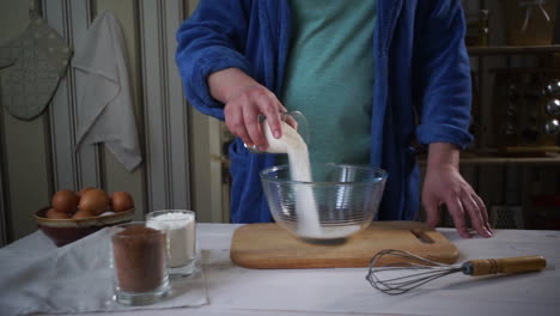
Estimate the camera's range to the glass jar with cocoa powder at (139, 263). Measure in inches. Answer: Looking through the camera, the glass jar with cocoa powder at (139, 263) is about 33.2 inches away.
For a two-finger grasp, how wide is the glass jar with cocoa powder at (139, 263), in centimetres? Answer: Measured across, the glass jar with cocoa powder at (139, 263) comes to 7.0 centimetres.
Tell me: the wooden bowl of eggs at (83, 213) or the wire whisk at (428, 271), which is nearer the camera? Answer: Looking at the wooden bowl of eggs at (83, 213) and the wire whisk at (428, 271), what sits nearer the lens is the wire whisk.
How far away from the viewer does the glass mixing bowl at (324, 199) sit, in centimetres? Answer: Measured from the camera, the glass mixing bowl at (324, 199) is 98.9 centimetres away.
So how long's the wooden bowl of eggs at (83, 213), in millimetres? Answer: Measured end to end, the wooden bowl of eggs at (83, 213) is approximately 180 millimetres.
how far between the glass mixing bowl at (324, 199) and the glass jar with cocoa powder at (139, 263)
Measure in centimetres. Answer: Taking depth into account, the glass mixing bowl at (324, 199) and the glass jar with cocoa powder at (139, 263) are 30.4 centimetres apart.
